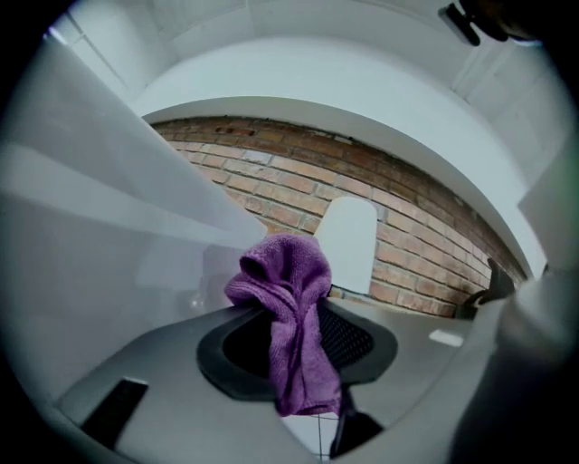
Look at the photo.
cloth pixel - (x=294, y=335)
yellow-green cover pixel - not in the image
